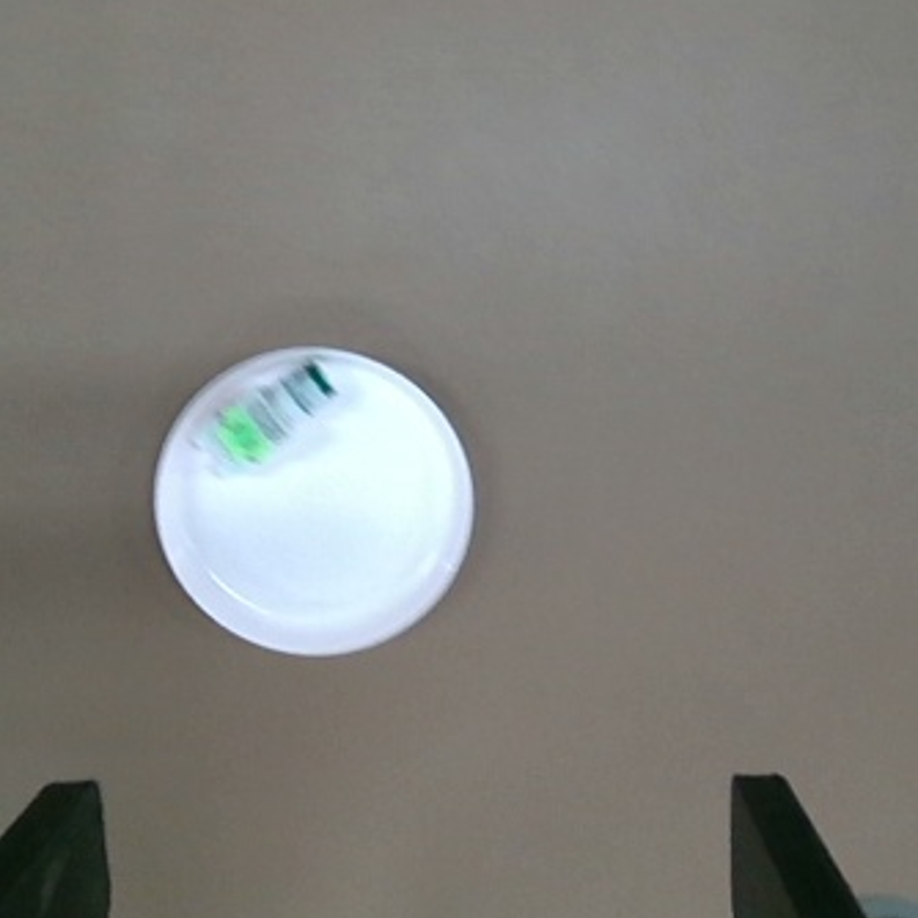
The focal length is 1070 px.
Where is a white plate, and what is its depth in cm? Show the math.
Location: (325, 551)
Edge pixels: (155, 501), (471, 501)
Span in pixels = 471 - 155 = 316 px
Physical span ~ 18.6 cm
Depth = focal length * physical span / span in pixels = 1070 * 18.6 / 316 = 63.0 cm
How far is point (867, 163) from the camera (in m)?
0.65
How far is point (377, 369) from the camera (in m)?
0.62
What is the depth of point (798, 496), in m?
0.68
